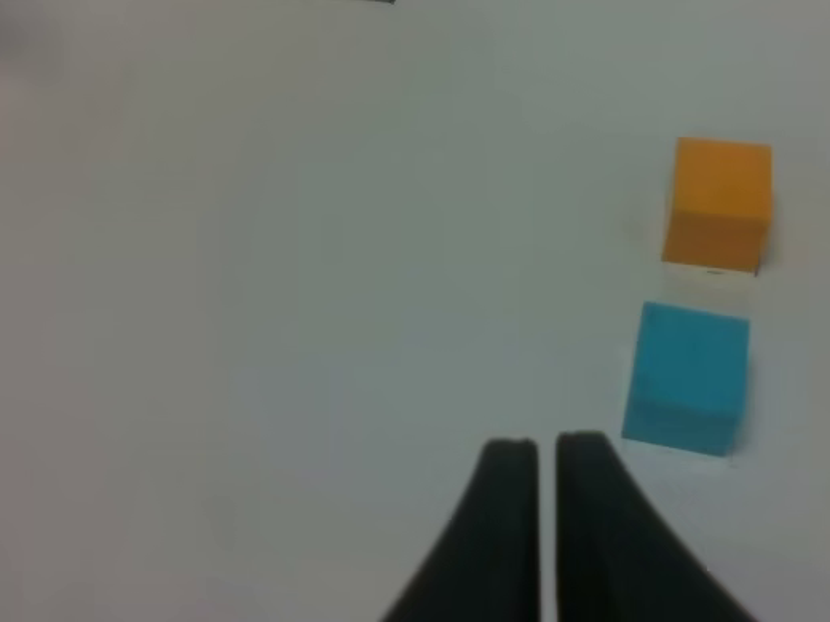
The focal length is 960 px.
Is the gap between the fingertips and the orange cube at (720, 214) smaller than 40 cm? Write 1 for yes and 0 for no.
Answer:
1
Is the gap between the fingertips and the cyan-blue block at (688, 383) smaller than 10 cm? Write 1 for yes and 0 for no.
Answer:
0
